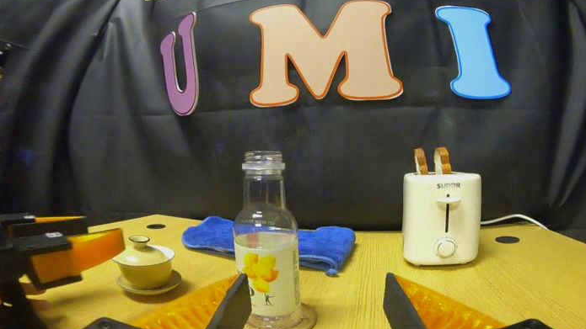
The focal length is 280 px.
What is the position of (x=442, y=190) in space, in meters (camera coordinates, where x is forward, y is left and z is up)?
(0.392, -0.245, -0.050)

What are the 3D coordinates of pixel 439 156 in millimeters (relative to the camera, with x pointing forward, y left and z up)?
(500, -304, 20)

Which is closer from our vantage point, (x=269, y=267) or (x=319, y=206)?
(x=269, y=267)

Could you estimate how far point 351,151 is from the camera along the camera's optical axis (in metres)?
0.678

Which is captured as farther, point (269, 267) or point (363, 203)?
point (363, 203)

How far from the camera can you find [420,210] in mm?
417

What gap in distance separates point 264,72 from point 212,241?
525 millimetres

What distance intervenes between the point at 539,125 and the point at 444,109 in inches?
11.64

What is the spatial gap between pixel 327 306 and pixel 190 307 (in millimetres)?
275

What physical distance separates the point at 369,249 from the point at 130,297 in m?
0.485

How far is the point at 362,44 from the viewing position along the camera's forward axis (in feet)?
2.100

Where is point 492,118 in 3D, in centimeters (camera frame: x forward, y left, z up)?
(54.8, -51.3, 13.9)

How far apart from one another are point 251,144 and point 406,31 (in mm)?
569

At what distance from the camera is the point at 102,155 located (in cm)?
96.7

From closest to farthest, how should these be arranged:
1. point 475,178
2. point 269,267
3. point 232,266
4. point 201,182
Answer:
point 269,267 < point 475,178 < point 232,266 < point 201,182

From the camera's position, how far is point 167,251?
362mm

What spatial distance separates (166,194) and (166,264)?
0.591m

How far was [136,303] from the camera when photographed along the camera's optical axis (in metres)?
0.287

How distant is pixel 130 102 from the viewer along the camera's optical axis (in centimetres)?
90.5

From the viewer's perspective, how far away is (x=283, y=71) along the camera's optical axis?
27.84 inches

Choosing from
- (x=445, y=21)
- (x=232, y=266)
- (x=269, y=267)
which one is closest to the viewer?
(x=269, y=267)

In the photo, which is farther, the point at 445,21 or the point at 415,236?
the point at 445,21

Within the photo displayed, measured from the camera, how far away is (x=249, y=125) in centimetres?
75.7
